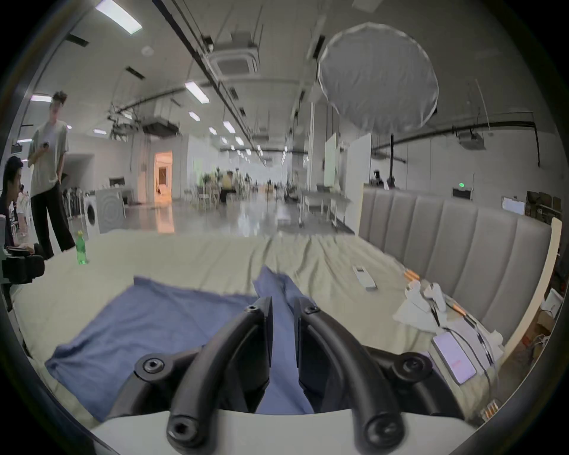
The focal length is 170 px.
For this image, determine the depth of the spot at pixel (x=331, y=230).
A: 21.4 ft
B: 10.7 ft
B
For this image, determine the depth of the spot at pixel (x=223, y=205).
A: 3.8 ft
B: 1.8 ft
C: 17.3 ft
D: 8.1 ft
C
For this image, determine the depth of the spot at pixel (x=264, y=172).
A: 38.8 ft
B: 23.8 ft
C: 103.7 ft
D: 63.5 ft
B
For this image, determine the depth of the spot at pixel (x=264, y=133).
A: 23.2 ft
B: 103.4 ft
C: 11.0 ft
D: 48.9 ft
A
For this image, determine the depth of the spot at pixel (x=383, y=142).
A: 46.4 ft
B: 24.4 ft
B
For this image, determine the depth of the spot at pixel (x=313, y=213).
A: 2.6 ft
B: 4.8 ft
C: 8.9 ft
D: 16.4 ft
D
What's the length of the vector from the spot at pixel (x=264, y=172) to the spot at pixel (x=264, y=133)?
A: 12.3 ft
B: 6.4 ft
C: 23.8 ft
D: 3.3 ft
B
